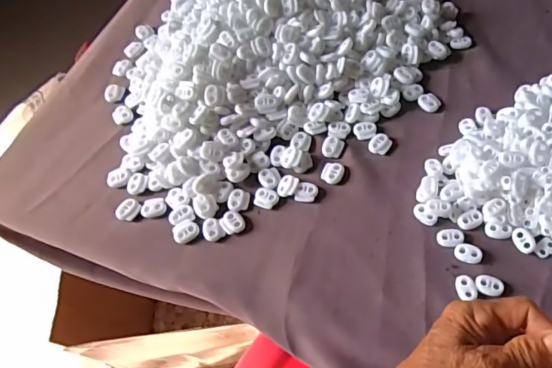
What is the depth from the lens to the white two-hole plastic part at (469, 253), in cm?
40.2
